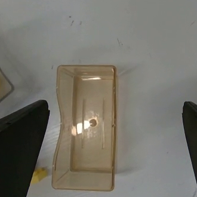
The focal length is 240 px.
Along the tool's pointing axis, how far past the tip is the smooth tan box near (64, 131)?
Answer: Estimated 8.3 cm.
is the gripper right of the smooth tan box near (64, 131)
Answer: Yes
